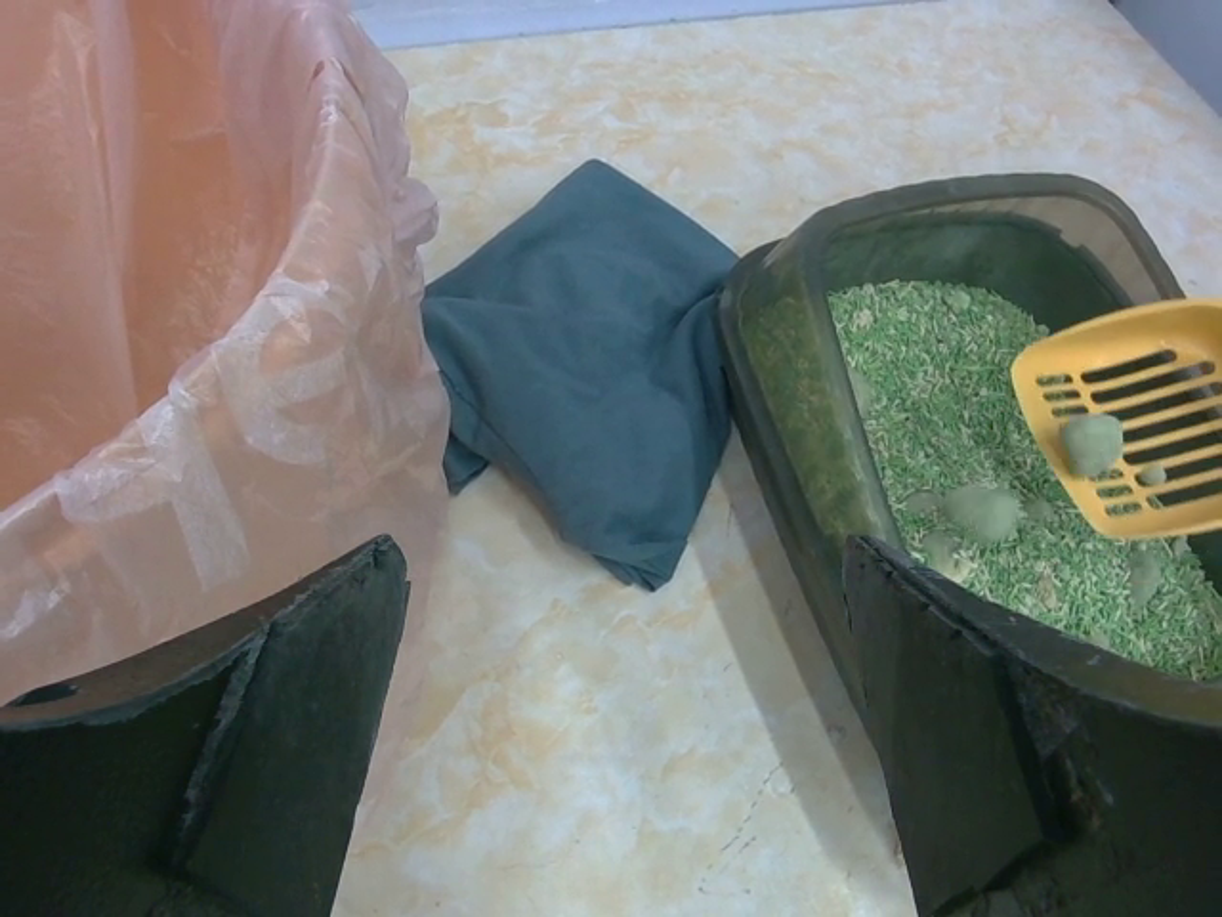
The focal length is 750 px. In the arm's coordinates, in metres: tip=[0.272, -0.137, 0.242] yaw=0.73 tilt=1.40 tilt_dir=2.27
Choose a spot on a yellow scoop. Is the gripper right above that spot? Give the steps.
Yellow scoop: at (1138, 363)
Going straight down, the gripper lands at: (562, 746)
Gap right in the image: about 0.251 m
Gap up in the image: about 0.152 m
Image right, in the arm's axes = (cos(yaw), sin(yaw)) = (cos(0.73), sin(0.73)) = (0.745, 0.667)
Image up, in the arm's axes = (-sin(yaw), cos(yaw)) = (-0.667, 0.745)
Move = gap right * image right + gap up * image up = 0.251 * (0.745, 0.667) + 0.152 * (-0.667, 0.745) = (0.086, 0.281) m
Target = tip + move = (0.272, -0.137) + (0.086, 0.281) = (0.358, 0.144) m
Length of the move = sqrt(0.086^2 + 0.281^2) = 0.294 m
Lined up (within 0.02 m)? 0.294 >= 0.02, so no
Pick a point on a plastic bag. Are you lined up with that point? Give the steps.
Plastic bag: at (226, 415)
Going straight down, the gripper lands at: (562, 746)
Gap right in the image: about -0.076 m
Gap up in the image: about 0.016 m
Image right, in the arm's axes = (cos(yaw), sin(yaw)) = (cos(0.73), sin(0.73)) = (0.745, 0.667)
Image up, in the arm's axes = (-sin(yaw), cos(yaw)) = (-0.667, 0.745)
Move = gap right * image right + gap up * image up = -0.076 * (0.745, 0.667) + 0.016 * (-0.667, 0.745) = (-0.067, -0.039) m
Target = tip + move = (0.272, -0.137) + (-0.067, -0.039) = (0.205, -0.176) m
Length of the move = sqrt((-0.067)^2 + (-0.039)^2) = 0.078 m
Lined up (within 0.02 m)? 0.078 >= 0.02, so no
